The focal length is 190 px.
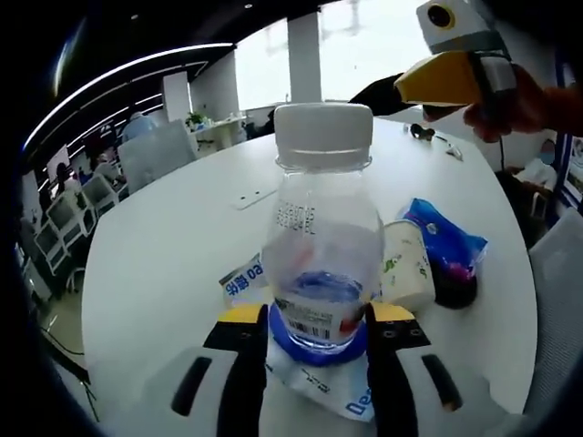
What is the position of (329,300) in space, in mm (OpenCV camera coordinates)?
(9, 35, 82)

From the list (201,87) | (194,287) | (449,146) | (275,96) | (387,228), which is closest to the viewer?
(387,228)

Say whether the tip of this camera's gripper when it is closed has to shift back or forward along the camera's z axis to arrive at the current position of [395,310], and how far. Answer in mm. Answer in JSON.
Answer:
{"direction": "back", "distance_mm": 34}

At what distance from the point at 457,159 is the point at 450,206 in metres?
0.52

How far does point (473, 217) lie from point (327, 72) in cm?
287.8

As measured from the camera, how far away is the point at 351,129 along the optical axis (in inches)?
2.21

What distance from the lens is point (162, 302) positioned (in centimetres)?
19.0

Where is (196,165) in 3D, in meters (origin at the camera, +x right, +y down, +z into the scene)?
(-0.473, -0.246, 0.675)

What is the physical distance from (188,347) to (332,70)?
121.15 inches

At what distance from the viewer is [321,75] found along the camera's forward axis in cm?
218.7

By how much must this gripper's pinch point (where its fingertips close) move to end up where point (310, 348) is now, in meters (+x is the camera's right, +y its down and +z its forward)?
(0.003, 0.048, 0.007)

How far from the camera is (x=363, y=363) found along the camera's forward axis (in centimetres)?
13.4

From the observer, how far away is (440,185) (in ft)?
1.38

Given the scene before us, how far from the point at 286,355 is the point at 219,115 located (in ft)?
17.89

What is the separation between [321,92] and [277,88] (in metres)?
1.02

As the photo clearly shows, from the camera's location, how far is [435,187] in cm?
40.9

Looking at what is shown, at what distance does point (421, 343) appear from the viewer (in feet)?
0.20

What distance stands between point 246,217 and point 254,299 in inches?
7.23

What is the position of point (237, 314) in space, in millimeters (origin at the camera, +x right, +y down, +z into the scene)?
(-39, 49, 91)

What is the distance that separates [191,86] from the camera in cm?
420.3

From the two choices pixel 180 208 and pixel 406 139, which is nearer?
pixel 180 208

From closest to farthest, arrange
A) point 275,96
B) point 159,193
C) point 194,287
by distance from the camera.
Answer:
1. point 194,287
2. point 159,193
3. point 275,96

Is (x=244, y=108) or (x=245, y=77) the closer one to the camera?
(x=245, y=77)

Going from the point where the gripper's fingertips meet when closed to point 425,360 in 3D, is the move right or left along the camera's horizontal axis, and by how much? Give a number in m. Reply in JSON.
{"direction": "right", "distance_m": 0.047}

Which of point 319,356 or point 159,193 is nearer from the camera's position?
point 319,356

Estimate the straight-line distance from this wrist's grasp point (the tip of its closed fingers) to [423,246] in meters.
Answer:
0.13

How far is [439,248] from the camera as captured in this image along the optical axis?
0.673 ft
